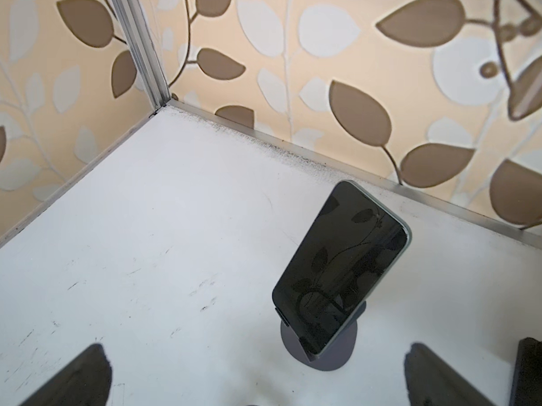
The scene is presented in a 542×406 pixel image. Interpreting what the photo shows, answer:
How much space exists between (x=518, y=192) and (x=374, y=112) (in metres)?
0.204

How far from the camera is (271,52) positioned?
44.2cm

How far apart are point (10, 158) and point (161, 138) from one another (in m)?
0.237

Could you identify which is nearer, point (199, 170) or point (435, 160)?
point (435, 160)

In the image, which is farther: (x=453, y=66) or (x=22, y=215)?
(x=22, y=215)

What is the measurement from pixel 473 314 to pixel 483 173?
0.170 metres

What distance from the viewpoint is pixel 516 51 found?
30.0 cm

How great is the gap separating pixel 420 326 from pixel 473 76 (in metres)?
0.266

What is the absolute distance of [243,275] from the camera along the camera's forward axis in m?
0.392

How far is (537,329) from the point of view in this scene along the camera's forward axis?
1.129ft

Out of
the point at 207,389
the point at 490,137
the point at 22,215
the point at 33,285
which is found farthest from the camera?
the point at 22,215

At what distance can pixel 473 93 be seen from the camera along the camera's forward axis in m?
0.346

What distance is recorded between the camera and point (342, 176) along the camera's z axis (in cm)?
47.9

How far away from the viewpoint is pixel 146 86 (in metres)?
0.622

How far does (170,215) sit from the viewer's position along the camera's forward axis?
1.475ft

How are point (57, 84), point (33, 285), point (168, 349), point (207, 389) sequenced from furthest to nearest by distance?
point (57, 84)
point (33, 285)
point (168, 349)
point (207, 389)

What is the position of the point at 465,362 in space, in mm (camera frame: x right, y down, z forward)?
(200, 154, 329)

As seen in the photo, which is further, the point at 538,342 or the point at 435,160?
the point at 435,160

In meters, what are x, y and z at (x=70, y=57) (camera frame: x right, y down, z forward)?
(-0.337, -0.230, 0.478)

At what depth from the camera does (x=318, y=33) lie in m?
0.385

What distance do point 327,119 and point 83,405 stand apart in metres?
0.451

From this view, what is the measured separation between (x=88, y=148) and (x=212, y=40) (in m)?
0.316

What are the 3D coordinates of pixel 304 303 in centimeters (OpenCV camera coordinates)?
(3.1, 8.8, 29.0)
